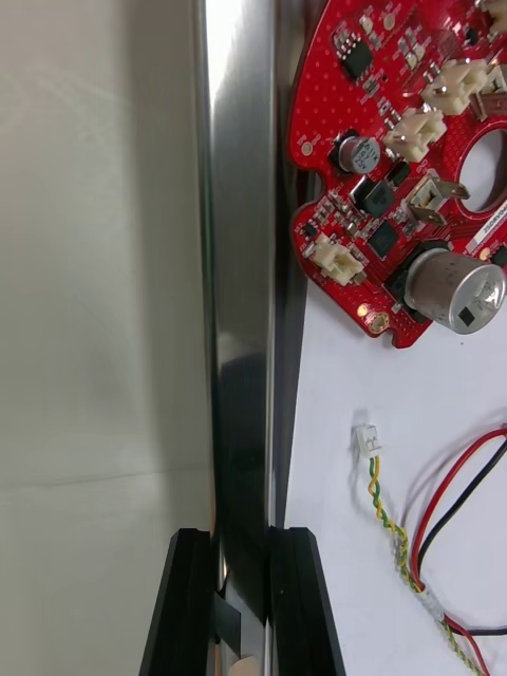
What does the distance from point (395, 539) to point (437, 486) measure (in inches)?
1.03

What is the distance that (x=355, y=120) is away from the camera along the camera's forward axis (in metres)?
0.093

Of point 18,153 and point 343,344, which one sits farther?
point 343,344

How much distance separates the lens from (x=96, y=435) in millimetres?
109

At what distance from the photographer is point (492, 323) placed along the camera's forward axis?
130mm

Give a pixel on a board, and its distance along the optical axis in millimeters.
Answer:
(412, 191), 104 millimeters

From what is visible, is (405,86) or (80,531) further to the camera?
(80,531)

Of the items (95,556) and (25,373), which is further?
(95,556)

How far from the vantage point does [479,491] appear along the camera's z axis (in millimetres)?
159

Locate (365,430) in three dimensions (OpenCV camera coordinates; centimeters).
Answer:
(3.9, 2.9, 13.2)

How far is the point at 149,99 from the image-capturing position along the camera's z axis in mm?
85

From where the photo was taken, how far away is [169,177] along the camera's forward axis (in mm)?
91

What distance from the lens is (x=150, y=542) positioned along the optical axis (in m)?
0.127

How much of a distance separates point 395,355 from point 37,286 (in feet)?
0.322

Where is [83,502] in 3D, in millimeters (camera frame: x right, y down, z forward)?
(-45, 46, 116)

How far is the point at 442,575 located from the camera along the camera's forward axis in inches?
6.85

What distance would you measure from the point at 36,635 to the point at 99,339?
10.2 centimetres

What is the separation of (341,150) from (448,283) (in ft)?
0.138
